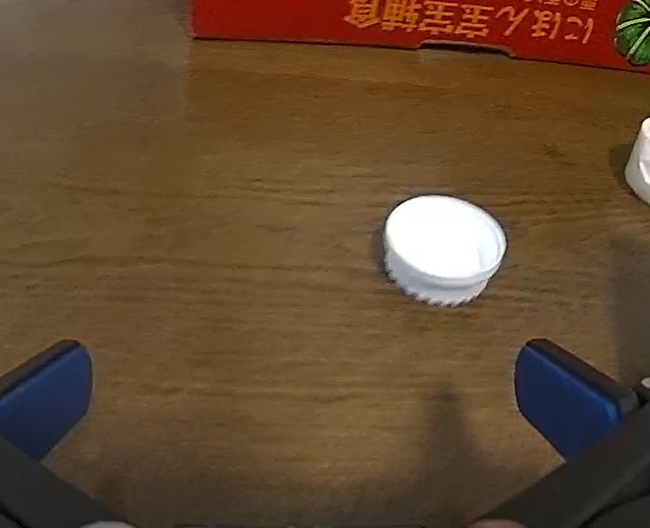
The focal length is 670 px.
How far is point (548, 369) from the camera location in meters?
0.13

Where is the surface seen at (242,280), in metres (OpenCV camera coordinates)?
(-0.027, 0.006, 0.219)

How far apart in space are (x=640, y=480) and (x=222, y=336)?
0.14 metres

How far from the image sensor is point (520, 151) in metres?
0.30

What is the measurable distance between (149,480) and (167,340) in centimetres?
4.8

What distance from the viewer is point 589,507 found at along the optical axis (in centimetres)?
6.8

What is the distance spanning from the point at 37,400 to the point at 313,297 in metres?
0.12

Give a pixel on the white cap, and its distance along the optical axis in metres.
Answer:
(444, 250), 0.216 metres

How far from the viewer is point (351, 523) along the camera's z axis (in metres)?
0.16

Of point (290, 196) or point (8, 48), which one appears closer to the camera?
point (290, 196)

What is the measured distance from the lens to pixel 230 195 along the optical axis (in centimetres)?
25.3

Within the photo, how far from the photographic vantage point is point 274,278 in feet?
0.73

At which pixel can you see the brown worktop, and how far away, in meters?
[41, 140], 0.267 meters

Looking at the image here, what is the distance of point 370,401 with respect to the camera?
0.621 ft

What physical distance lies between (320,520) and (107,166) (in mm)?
167

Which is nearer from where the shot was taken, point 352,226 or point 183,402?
point 183,402

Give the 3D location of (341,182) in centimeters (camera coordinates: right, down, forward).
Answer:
(0.7, -3.2, 26.5)

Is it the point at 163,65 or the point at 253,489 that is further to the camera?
the point at 163,65

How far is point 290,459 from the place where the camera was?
0.17 meters
